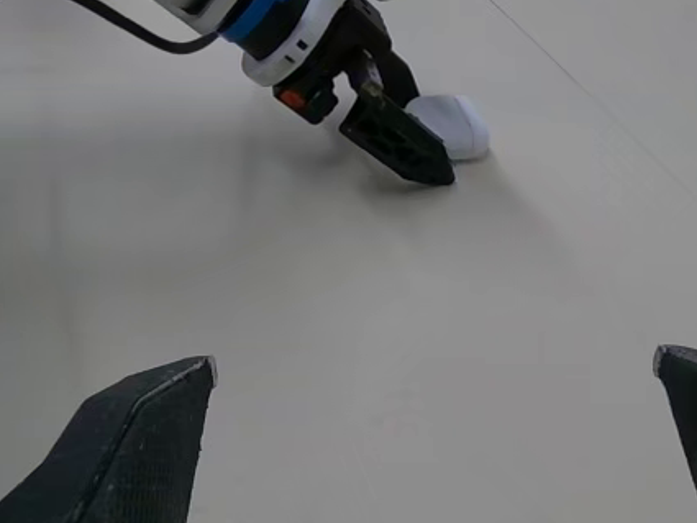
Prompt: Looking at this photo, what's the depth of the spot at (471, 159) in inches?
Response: 14.9

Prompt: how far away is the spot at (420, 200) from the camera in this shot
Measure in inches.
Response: 13.8

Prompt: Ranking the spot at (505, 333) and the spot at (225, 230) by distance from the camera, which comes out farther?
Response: spot at (225, 230)

